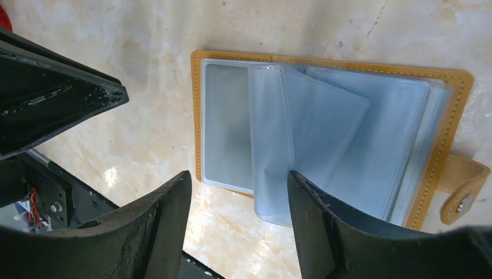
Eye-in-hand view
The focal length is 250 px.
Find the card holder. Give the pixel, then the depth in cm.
(226, 128), 17 centimeters
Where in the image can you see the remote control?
Not in the image.
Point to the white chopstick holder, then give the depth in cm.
Not in frame.
